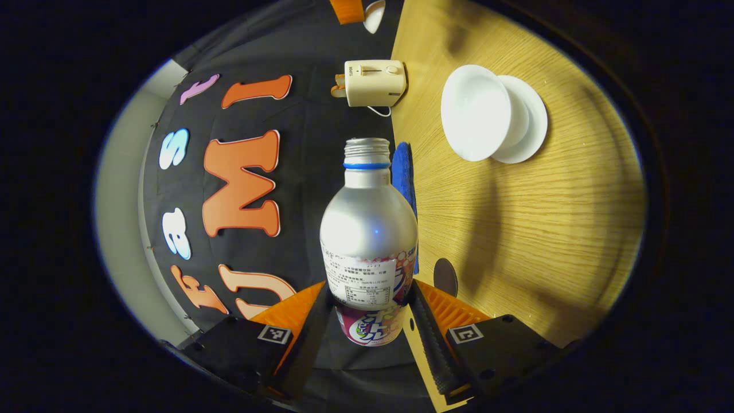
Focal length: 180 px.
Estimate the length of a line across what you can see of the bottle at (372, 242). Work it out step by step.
Physical span ~ 5.5 cm
Edges: (320, 242), (416, 242)
Span in the image = 416 - 320 = 96 px
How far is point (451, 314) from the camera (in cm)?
8.7
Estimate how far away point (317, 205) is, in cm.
49.9
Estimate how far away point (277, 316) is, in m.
0.084
